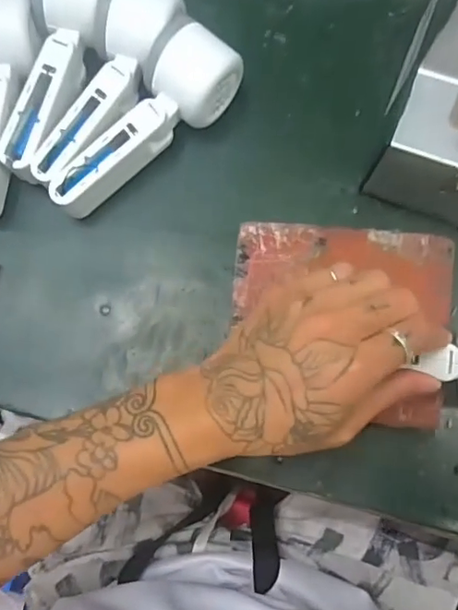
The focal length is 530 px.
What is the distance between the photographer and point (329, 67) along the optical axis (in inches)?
17.54

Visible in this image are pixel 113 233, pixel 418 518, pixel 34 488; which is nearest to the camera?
pixel 34 488

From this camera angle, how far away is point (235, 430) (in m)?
0.289

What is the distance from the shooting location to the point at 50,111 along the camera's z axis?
0.398m

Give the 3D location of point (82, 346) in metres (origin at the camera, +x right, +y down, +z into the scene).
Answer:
(-0.112, 0.032, 0.397)

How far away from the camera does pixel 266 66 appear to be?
44.6 cm

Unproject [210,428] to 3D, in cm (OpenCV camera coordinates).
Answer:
(-1.0, 6.9, 29.2)

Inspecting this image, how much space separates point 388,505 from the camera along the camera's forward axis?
0.375 meters

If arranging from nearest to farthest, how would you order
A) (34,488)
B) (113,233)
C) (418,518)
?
(34,488) < (418,518) < (113,233)

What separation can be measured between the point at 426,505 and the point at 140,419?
0.726ft

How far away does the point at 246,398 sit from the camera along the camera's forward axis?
0.287m

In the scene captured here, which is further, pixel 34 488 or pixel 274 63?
pixel 274 63

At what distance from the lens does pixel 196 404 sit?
0.296m

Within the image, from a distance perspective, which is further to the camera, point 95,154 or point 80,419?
point 95,154

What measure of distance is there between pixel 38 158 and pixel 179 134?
113 millimetres

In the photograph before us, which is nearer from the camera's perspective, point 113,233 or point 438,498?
point 438,498

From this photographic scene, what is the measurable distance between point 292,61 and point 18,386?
33.4 cm

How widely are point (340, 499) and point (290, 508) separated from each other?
0.727 ft

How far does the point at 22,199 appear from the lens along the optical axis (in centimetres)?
42.8

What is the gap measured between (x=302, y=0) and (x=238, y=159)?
0.443 feet

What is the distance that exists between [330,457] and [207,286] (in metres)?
0.157

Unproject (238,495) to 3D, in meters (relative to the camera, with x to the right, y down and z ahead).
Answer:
(0.012, 0.246, 0.668)

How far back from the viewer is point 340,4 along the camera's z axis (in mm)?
449
